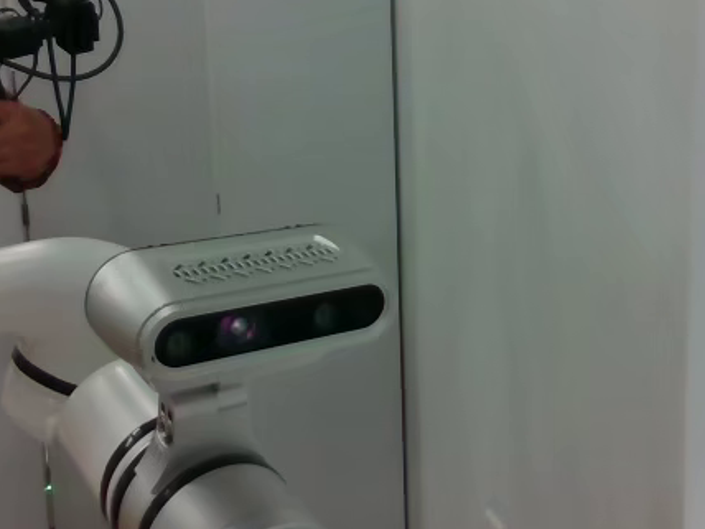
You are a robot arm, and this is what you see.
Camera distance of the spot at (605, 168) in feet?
I'd say 4.3 feet.
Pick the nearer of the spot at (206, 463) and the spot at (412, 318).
The spot at (206, 463), I think.
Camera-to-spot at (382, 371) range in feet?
Around 8.0 feet.
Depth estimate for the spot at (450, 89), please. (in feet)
Somewhere near 6.3 feet.
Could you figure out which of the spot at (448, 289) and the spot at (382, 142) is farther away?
It's the spot at (382, 142).
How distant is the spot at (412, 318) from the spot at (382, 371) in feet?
It comes to 0.7 feet.
